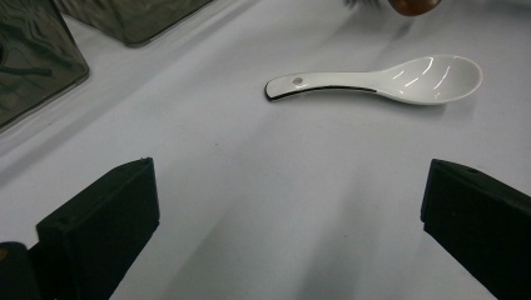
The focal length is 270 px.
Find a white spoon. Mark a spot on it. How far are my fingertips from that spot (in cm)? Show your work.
Where the fingertips would meet: pixel (288, 167), depth: about 11.4 cm
White spoon: pixel (388, 78), depth: about 17.8 cm
Ahead = object depth - fingertip depth = 17.8 - 11.4 = 6.4 cm
Right of the fingertips: about 7.1 cm
Down from the fingertips: about -5.5 cm
Distance = sqrt(ahead^2 + right^2 + down^2) = sqrt(6.4^2 + 7.1^2 + (-5.5)^2) = 11.0 cm
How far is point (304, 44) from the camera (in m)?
0.212
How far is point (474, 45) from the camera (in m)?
0.230
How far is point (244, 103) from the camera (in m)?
0.171
